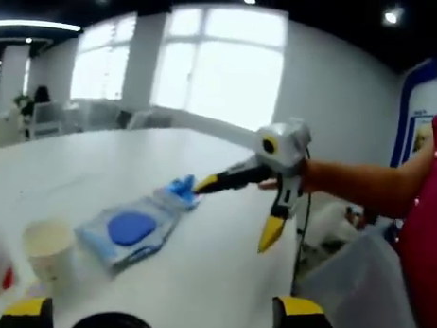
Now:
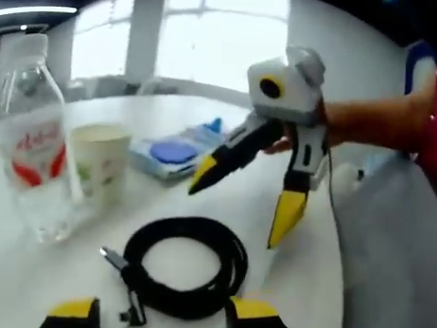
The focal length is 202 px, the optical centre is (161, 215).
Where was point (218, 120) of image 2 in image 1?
[191, 179]
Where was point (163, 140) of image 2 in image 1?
[126, 209]
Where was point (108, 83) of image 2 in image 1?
[102, 110]
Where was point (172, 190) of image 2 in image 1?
[118, 277]
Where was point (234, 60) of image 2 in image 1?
[229, 91]
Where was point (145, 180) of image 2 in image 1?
[95, 264]
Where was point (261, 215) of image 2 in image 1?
[199, 308]
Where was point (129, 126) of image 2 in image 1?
[101, 181]
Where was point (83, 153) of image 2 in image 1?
[31, 258]
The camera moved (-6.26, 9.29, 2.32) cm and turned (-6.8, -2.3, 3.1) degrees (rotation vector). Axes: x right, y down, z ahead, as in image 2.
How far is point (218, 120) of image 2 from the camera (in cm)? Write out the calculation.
Match in image 1: (191, 179)
Lens distortion: too large to triangulate
Estimated depth ≈ 50.4 cm
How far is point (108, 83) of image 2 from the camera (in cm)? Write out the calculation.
Match in image 1: (102, 110)
Lens distortion: too large to triangulate
Estimated depth ≈ 216.1 cm
